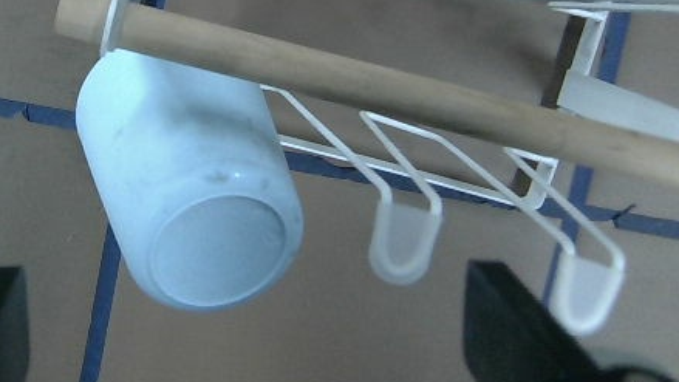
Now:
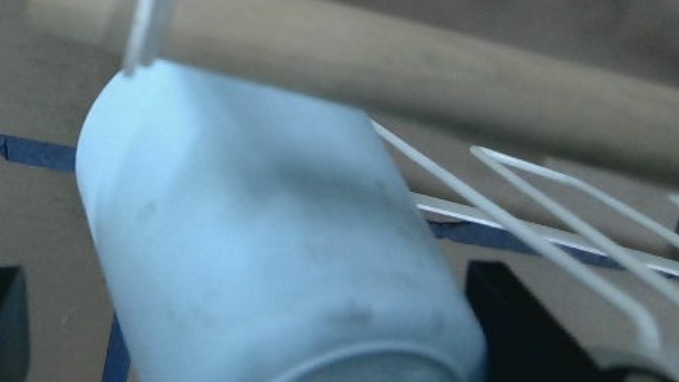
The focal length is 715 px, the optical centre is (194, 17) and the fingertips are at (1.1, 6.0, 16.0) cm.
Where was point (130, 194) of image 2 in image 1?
[108, 125]
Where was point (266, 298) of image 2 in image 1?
[176, 171]
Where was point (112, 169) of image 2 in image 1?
[97, 111]
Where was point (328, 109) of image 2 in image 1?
[225, 78]
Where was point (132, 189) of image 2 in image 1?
[109, 123]
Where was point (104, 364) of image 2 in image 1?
[100, 264]
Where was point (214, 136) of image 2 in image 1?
[157, 92]
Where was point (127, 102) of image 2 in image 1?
[108, 74]
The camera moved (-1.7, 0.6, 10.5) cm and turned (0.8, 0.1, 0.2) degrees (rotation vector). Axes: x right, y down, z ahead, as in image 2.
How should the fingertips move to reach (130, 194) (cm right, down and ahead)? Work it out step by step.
In image 1: (108, 125)
Lens distortion: small
Corrected for the turn = (108, 125) rotated by (-0.8, -0.1, -0.2) degrees = (107, 136)
Parallax in y = 136 - 194 = -58 px
Pixels from centre = 136 - 17 = 119 px
Depth = (focal length × move down - pixels from centre × move ahead) / parallax = (715 × 0.6 - 119 × 10.5) / (-58) = (429 - 1249.5) / (-58) = -820.5 / (-58) = 14.1 cm
Right of the camera = (x - centre x) × depth / focal length = (130 - 194) × 14.1 / 715 = -1.3 cm
Down from the camera = (y - centre y) × depth / focal length = (194 - 17) × 14.1 / 715 = 3.5 cm
From the fingertips = (right, down, depth) - fingertips = (-1.3, 3.5, 14.1) - (1.1, 6.0, 16.0) = (-2.4, -2.5, -1.9) cm
Between the fingers? no
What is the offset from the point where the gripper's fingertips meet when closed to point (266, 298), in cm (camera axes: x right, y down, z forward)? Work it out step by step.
In image 1: (176, 171)
Lens distortion: small
Corrected for the turn = (176, 171) rotated by (-0.8, -0.1, -0.2) degrees = (175, 182)
Parallax in y = 182 - 298 = -116 px
Pixels from centre = 182 - 17 = 165 px
Depth = (focal length × move down - pixels from centre × move ahead) / parallax = (715 × 0.6 - 165 × 10.5) / (-116) = (429 - 1732.5) / (-116) = -1303.5 / (-116) = 11.2 cm
Right of the camera = (x - centre x) × depth / focal length = (266 - 194) × 11.2 / 715 = 1.1 cm
Down from the camera = (y - centre y) × depth / focal length = (298 - 17) × 11.2 / 715 = 4.4 cm
From the fingertips = (right, down, depth) - fingertips = (1.1, 4.4, 11.2) - (1.1, 6.0, 16.0) = (0.0, -1.6, -4.8) cm
Between the fingers? no
